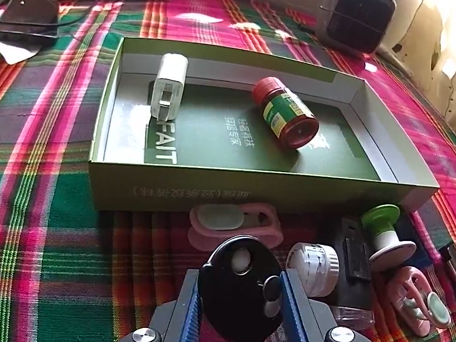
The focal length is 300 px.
In top-left-origin pixel coordinates, is the y of the white jar minus the y of the red bottle located at 283,110 negative or positive?
positive
Which side should I shove the white jar from, left or right, so it slides out of the frame across the more distant side edge?
right
In the camera image, which way should you move to go from the white jar toward the green-and-white spool, left or right?
right
If you had to point to where the green-and-white spool is, would you point right or left of centre?
right
If a detector's box slid from the white charger onto the red bottle located at 283,110 by mistake, did it slide right or left?
right
